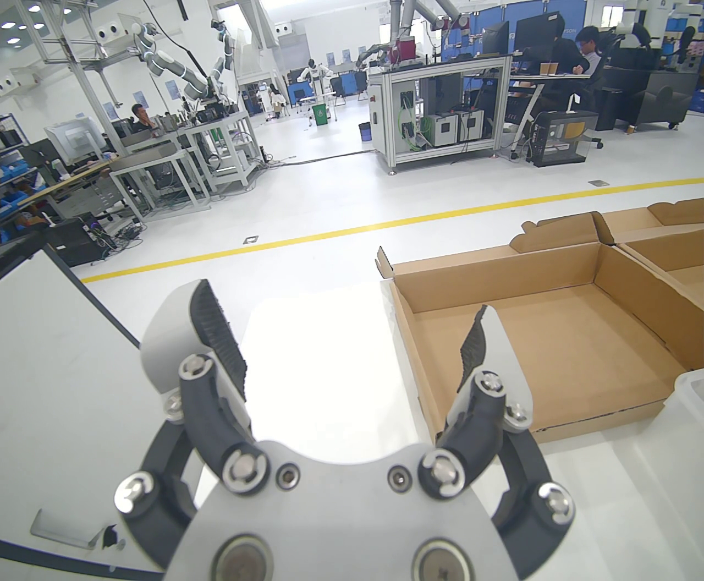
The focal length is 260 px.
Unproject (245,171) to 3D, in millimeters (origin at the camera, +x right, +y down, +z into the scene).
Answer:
(-1282, -1611, 3413)

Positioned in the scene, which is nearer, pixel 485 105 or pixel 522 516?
pixel 522 516

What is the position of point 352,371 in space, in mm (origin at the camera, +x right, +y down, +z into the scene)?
(13, 105, 358)

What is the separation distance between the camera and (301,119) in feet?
19.028

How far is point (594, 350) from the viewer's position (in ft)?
0.999

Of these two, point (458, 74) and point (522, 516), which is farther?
point (458, 74)

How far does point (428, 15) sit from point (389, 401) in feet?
13.532

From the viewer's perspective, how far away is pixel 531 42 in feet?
7.346

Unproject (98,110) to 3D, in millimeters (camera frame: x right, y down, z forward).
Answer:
(-3039, -2282, 2974)

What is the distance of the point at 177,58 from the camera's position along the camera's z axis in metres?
3.124

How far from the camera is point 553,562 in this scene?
179 millimetres

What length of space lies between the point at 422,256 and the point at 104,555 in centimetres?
175.4

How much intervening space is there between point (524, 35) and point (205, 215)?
375.8 centimetres

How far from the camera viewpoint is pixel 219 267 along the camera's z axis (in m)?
2.066

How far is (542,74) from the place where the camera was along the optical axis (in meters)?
2.285

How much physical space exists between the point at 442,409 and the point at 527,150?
355.2cm

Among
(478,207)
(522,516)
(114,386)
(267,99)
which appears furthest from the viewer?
(267,99)

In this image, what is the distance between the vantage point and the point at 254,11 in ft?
13.885

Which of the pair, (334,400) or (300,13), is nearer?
(334,400)

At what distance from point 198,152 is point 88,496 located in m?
3.780

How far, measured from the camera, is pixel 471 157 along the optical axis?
114.54 inches

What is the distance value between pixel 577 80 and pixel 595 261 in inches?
145.43

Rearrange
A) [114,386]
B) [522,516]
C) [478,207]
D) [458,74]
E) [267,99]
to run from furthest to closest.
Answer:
[267,99] > [458,74] > [478,207] > [114,386] > [522,516]
